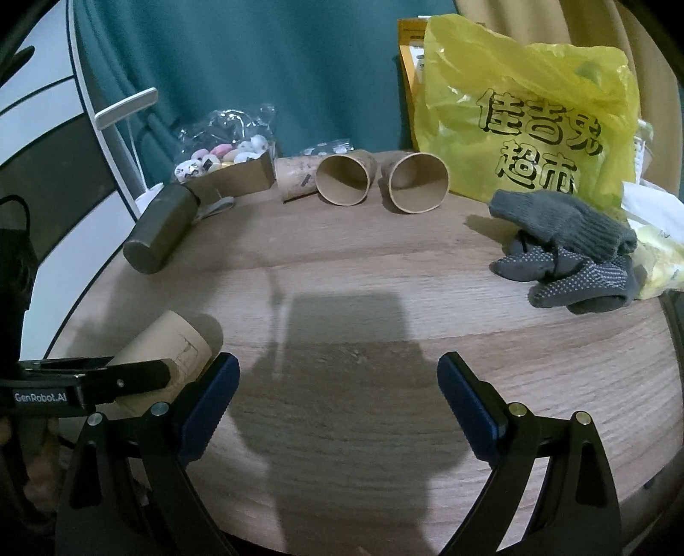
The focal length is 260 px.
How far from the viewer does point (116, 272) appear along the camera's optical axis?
390 millimetres

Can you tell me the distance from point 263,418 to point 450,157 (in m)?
0.35

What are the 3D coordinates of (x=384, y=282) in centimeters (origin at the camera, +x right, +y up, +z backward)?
(3.9, -0.2, -22.0)

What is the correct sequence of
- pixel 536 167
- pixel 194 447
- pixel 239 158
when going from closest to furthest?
pixel 194 447 → pixel 536 167 → pixel 239 158

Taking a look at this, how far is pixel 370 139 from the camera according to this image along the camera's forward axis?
18.98 inches

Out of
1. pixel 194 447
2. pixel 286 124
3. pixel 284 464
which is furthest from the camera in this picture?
pixel 286 124

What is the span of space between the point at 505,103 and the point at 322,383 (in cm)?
35.4

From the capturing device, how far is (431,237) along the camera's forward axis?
25.2 cm

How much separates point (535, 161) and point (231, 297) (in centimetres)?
36.0

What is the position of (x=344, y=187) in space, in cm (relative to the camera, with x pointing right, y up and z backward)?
(0.8, 13.0, -35.4)

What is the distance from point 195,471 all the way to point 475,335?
21.8 centimetres

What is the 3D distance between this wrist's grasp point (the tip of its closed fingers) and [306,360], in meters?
0.06

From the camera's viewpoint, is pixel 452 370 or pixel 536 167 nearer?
pixel 452 370

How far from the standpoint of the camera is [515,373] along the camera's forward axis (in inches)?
5.24

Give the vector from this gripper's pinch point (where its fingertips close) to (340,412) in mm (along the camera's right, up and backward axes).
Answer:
(0, -45, -19)

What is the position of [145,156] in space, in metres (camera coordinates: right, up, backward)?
(-0.490, 0.312, -0.478)

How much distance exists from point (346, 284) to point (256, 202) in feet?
0.92

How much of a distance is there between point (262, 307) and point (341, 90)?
435 mm

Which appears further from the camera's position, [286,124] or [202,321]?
[286,124]

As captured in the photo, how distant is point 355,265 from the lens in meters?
0.25

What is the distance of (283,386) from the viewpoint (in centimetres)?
16.9

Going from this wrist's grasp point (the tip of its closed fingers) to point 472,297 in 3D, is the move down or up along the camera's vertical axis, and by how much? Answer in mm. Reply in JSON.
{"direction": "up", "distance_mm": 23}

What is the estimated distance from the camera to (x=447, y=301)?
0.19 metres

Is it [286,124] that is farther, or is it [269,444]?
[286,124]

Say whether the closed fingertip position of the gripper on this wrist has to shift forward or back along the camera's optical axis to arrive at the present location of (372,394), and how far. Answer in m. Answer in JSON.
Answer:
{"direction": "forward", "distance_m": 0.023}

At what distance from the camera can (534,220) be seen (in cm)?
16.6

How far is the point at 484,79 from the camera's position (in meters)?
0.21
